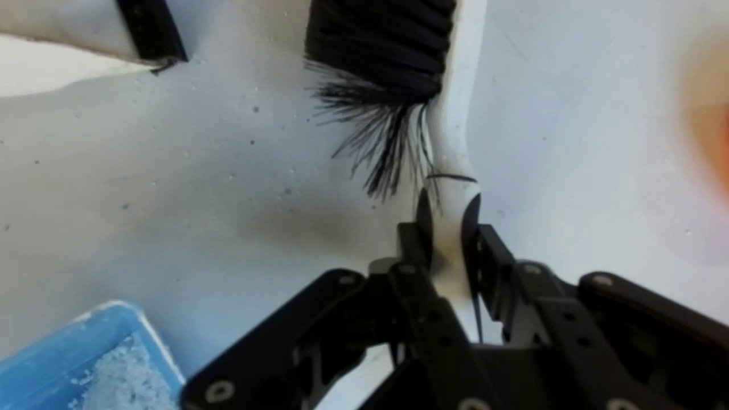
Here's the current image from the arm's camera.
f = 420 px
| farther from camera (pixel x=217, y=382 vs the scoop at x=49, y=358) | the scoop at x=49, y=358 |
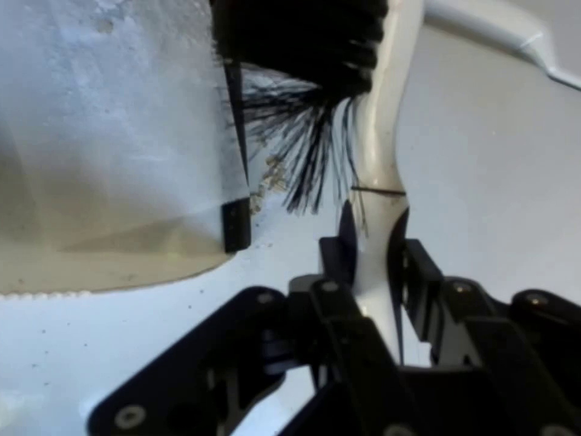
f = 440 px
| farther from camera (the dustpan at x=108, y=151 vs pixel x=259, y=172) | pixel x=259, y=172 |
